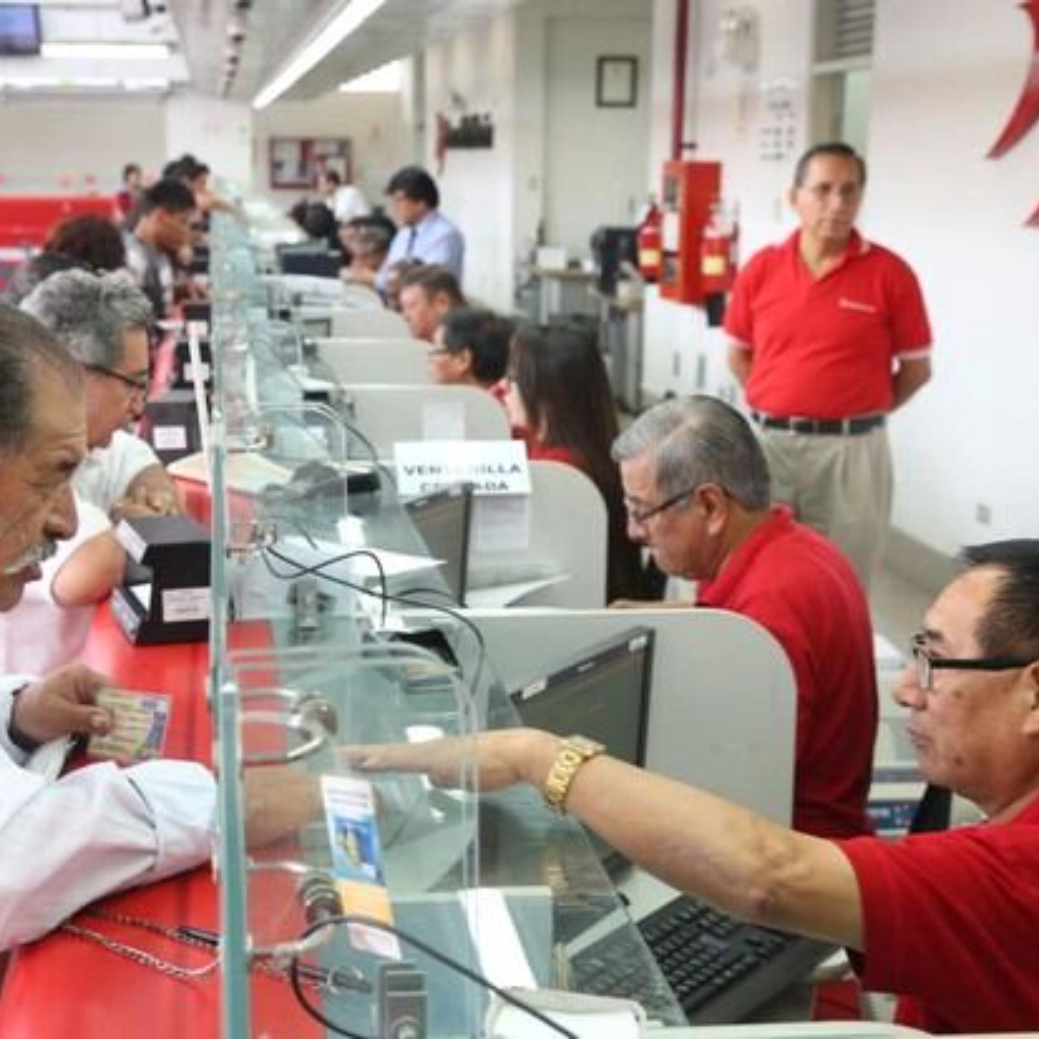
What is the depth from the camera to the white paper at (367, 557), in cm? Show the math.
Edges: (273, 550), (439, 574)
True span across the view ~ 26.0 cm
Apparent span = sqrt((439 - 273)**2 + (574 - 550)**2) = 168 px
Focal length ~ 1390 px
Distance from the camera = focal length * true span / apparent span = 1390 * 26.0 / 168 = 215.1 cm
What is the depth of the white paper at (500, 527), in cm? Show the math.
Edges: (471, 523), (530, 523)
True span across the view ~ 13.3 cm
Apparent span = 530 - 471 = 59 px
Distance from the camera = focal length * true span / apparent span = 1390 * 13.3 / 59 = 313.3 cm
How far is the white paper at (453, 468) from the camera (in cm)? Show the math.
Edges: (393, 468), (528, 467)
True span across the view ~ 29.0 cm
Apparent span = sqrt((528 - 393)**2 + (468 - 467)**2) = 135 px
Distance from the camera = focal length * true span / apparent span = 1390 * 29.0 / 135 = 298.6 cm
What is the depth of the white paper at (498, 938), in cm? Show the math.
Edges: (476, 888), (512, 987)
True span across the view ~ 9.3 cm
Apparent span = sqrt((512 - 476)**2 + (987 - 888)**2) = 105 px
Distance from the camera = focal length * true span / apparent span = 1390 * 9.3 / 105 = 123.1 cm
